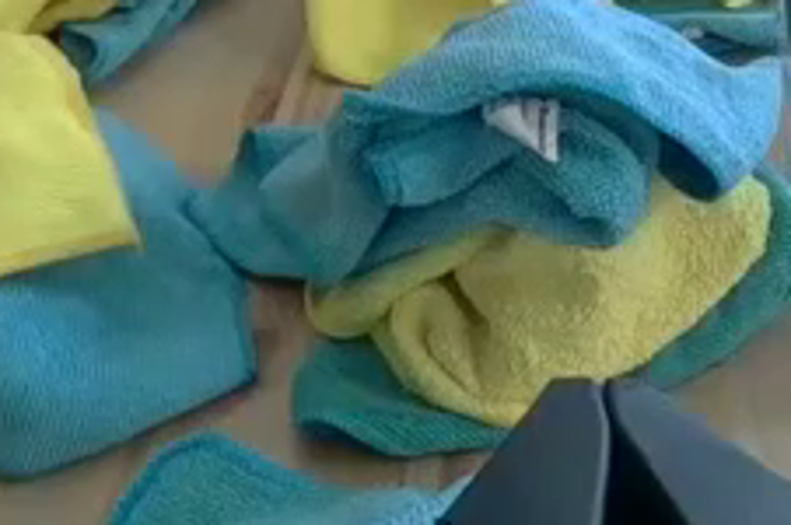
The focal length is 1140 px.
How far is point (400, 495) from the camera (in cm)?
32.0
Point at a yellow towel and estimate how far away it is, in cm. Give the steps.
Pixel: (502, 313)
Edges: (391, 364), (768, 232)
Apparent size = √((768 - 391)² + (364 - 232)²) = 399 px
Physical size ≈ 12.4 cm
Depth = focal length × physical size / apparent size = 1140 × 12.4 / 399 = 35.4 cm
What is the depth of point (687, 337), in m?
0.352
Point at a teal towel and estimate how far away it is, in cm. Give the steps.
Pixel: (362, 190)
Edges: (442, 42), (529, 229)
Apparent size = √((529 - 442)² + (229 - 42)²) = 206 px
Physical size ≈ 5.5 cm
Depth = focal length × physical size / apparent size = 1140 × 5.5 / 206 = 30.4 cm
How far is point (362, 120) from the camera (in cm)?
29.4
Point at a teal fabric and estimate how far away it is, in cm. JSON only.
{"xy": [355, 404], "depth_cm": 34.2}
